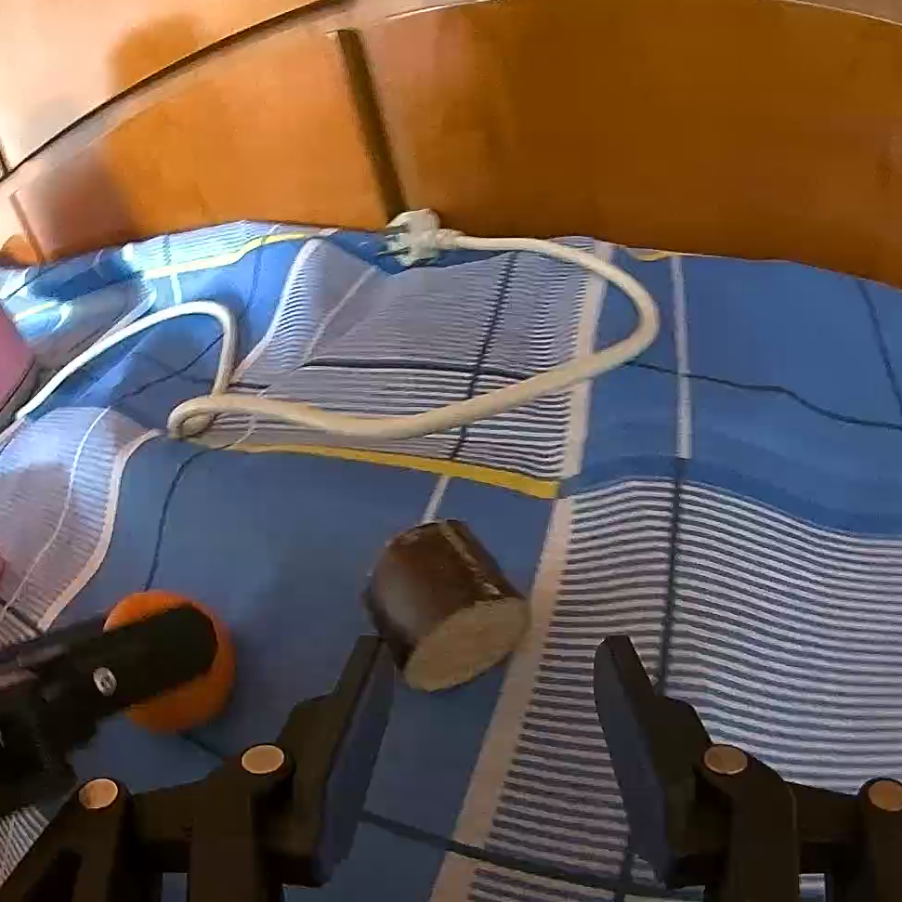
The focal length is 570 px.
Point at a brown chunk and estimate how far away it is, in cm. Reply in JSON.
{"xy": [449, 607], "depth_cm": 12.3}
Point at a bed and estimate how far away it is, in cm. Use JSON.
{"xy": [783, 592], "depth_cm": 13.8}
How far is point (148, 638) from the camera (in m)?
0.115
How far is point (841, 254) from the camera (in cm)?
24.5
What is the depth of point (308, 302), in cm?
26.8
